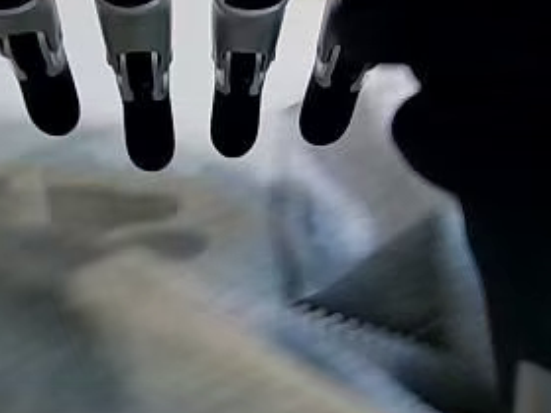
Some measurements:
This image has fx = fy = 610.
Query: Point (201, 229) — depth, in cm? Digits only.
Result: 18.1
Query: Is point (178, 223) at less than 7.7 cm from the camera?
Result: No
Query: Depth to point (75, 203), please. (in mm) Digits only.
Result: 180
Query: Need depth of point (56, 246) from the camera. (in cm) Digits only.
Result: 16.1
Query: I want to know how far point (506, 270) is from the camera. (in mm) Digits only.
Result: 73
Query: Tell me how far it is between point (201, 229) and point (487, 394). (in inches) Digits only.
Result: 3.4
